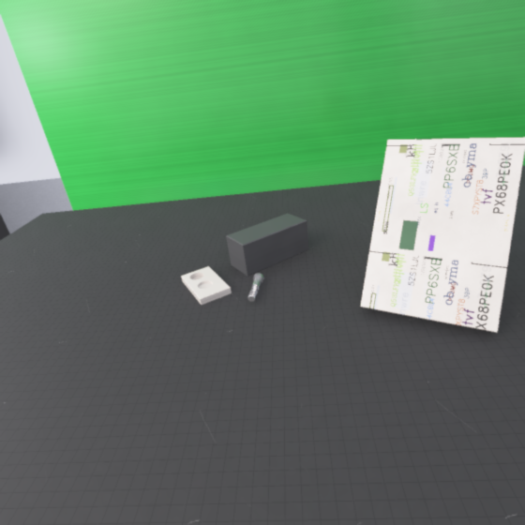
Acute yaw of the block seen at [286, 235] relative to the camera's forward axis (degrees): 59°
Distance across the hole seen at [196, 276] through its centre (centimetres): 1.8cm
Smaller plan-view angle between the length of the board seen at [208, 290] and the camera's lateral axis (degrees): 61°
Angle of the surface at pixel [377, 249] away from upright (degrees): 34°
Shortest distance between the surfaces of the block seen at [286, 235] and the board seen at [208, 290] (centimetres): 2.9cm
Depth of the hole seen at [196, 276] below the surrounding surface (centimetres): 0.6cm
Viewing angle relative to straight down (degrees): 62°
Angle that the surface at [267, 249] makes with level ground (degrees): 90°
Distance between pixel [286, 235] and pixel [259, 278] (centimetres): 7.5cm
